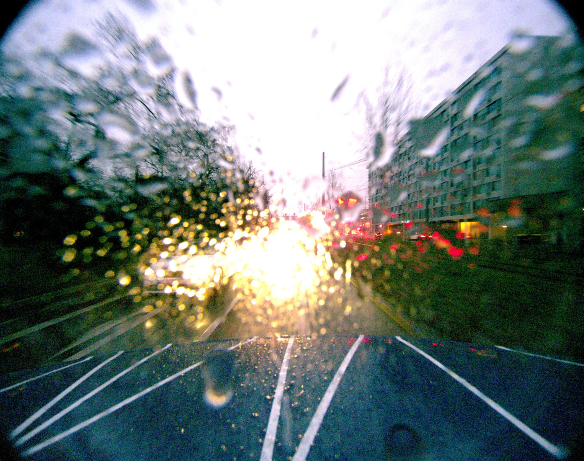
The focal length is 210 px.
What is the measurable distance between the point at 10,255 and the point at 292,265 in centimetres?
2047

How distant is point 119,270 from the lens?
900 centimetres

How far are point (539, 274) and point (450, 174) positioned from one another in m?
49.5

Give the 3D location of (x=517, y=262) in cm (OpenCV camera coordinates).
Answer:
(1050, 141, 960)

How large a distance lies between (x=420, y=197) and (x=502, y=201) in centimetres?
2631

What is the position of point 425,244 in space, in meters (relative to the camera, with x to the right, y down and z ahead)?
(14.38, 1.26, 22.20)

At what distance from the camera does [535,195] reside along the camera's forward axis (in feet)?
92.2

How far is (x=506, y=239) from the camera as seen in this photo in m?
34.1

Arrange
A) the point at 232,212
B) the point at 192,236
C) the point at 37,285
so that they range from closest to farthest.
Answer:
1. the point at 37,285
2. the point at 192,236
3. the point at 232,212

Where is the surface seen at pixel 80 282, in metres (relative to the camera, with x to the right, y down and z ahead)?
(-7.09, 1.65, 6.85)

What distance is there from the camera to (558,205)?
86.3ft

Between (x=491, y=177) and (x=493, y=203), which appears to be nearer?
(x=493, y=203)

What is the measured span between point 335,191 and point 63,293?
613 inches

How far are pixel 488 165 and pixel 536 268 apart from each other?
41.1m

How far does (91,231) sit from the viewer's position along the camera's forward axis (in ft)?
31.7

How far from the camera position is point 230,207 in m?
26.5

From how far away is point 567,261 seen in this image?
10.1 m

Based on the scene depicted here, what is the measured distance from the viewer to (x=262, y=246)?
18947mm

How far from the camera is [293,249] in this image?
1565 centimetres

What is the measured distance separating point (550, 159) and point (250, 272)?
53121 mm

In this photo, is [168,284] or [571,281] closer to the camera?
[168,284]

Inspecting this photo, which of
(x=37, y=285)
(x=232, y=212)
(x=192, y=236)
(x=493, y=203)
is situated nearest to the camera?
(x=37, y=285)
